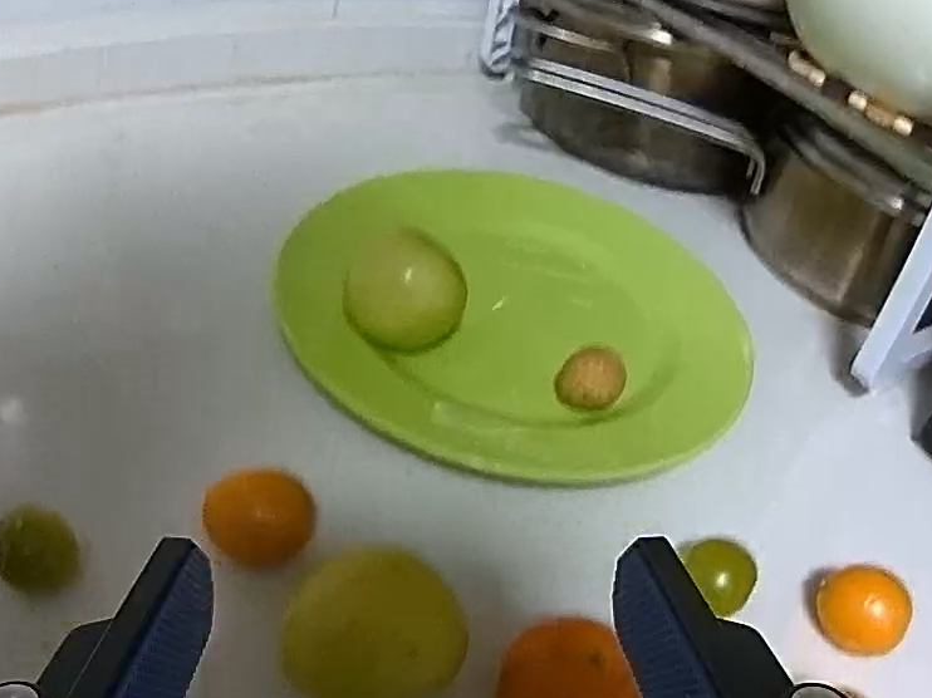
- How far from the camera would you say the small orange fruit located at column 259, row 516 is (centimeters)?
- ~23.0 cm
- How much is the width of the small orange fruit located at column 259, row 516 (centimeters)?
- ~3.6 cm
